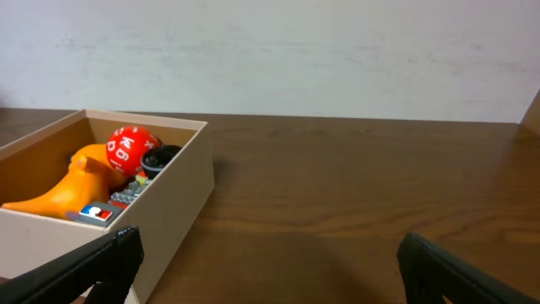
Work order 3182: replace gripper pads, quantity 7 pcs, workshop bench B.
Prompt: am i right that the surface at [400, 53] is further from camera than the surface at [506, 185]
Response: Yes

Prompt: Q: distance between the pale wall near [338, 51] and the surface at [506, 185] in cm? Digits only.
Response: 36.3

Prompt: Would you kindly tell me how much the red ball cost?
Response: I'm sorry, but the price of the red ball can't be determined from a photo.

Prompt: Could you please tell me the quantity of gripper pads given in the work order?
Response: 7 pcs

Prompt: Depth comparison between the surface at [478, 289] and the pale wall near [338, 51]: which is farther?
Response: pale wall near [338, 51]

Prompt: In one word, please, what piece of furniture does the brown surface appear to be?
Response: Table

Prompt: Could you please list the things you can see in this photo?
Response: I can see an open box holding an orange object, a red ball with white markings, a dark round item and some small grey items, along with a brown table, a pale wall and two black gripper fingers.

